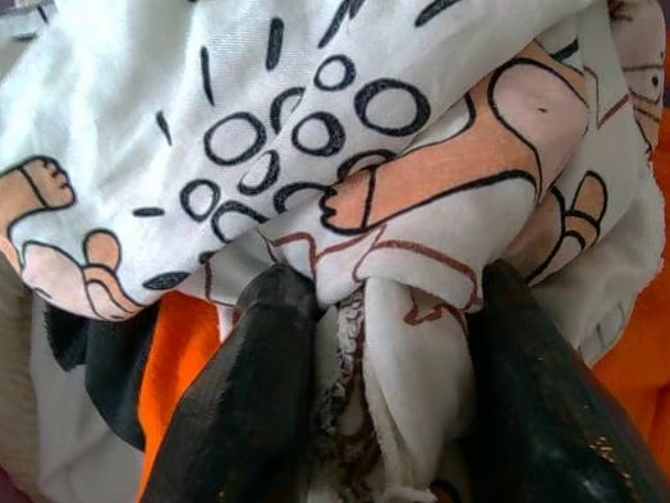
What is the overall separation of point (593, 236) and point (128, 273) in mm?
85

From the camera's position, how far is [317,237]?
79 mm

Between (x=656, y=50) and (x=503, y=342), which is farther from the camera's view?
(x=656, y=50)

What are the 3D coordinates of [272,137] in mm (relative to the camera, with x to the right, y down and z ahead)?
(-9, -17, 79)

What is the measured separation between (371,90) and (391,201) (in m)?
0.02

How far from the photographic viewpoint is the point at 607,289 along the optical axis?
0.10 metres

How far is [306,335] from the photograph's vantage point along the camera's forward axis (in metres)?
0.07

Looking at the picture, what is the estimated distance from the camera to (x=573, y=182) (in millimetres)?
89

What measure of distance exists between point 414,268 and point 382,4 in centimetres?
3.8

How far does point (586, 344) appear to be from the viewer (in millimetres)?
97

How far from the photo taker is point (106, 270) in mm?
96

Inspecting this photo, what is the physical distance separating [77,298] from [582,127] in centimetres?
9.3

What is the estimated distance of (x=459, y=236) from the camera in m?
0.07

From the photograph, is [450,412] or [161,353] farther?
[161,353]

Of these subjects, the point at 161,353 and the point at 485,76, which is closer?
the point at 485,76

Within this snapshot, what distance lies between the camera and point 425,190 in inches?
2.77

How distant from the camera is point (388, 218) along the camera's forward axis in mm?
71

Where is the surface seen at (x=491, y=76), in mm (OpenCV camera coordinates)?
(23, -25, 75)

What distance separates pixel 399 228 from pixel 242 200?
27mm

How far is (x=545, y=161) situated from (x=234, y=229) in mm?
48

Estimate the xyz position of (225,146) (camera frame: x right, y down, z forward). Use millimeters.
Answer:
(-17, -17, 82)
